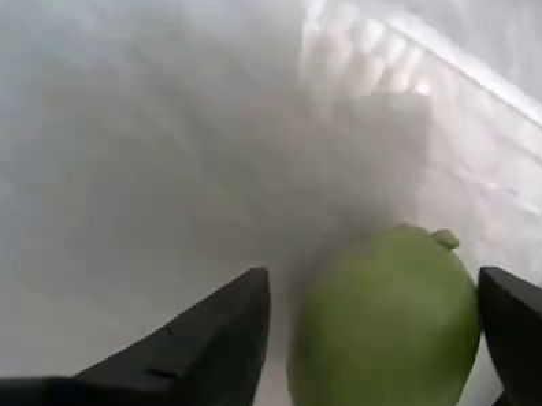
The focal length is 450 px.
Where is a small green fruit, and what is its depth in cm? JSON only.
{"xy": [386, 339], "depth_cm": 9.4}
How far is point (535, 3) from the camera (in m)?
0.114
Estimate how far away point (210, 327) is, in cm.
7.4
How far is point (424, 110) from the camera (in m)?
0.119
